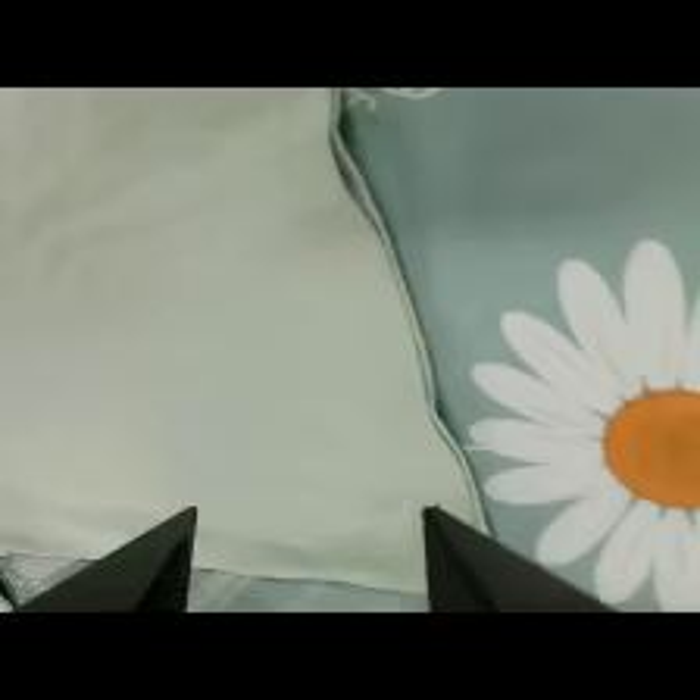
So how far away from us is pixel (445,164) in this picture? 20.8 centimeters.
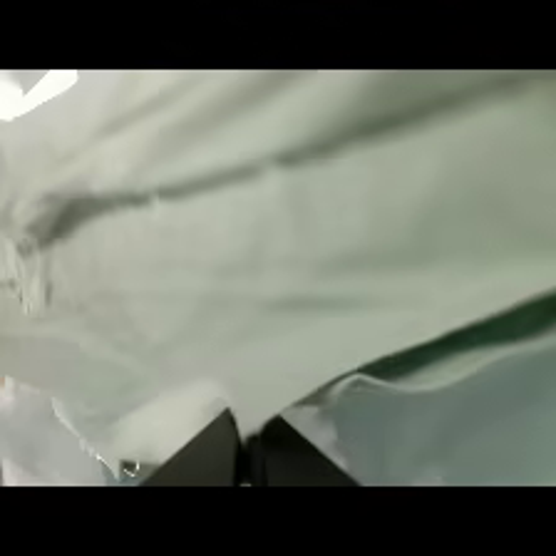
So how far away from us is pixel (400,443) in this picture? 29.9 centimeters.
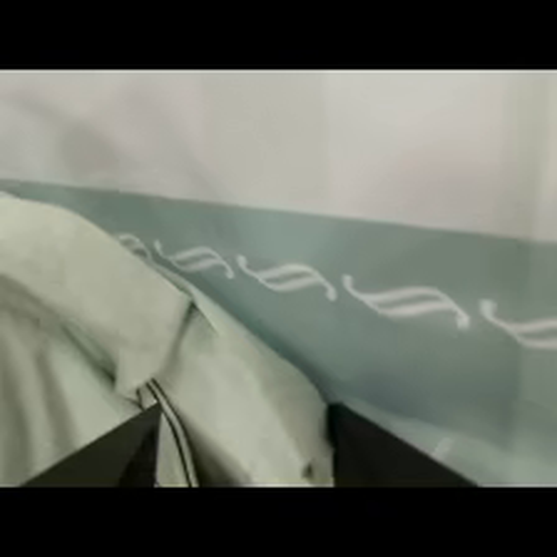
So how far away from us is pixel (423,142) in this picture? 12.9 centimeters.
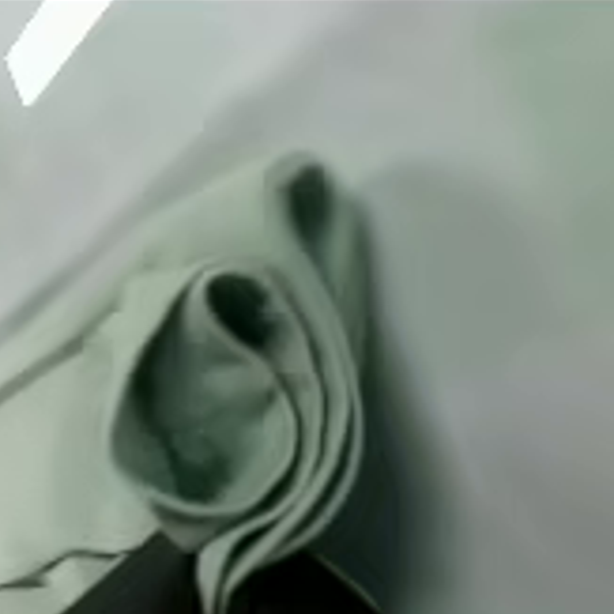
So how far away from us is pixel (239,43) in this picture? 15.2 centimeters.
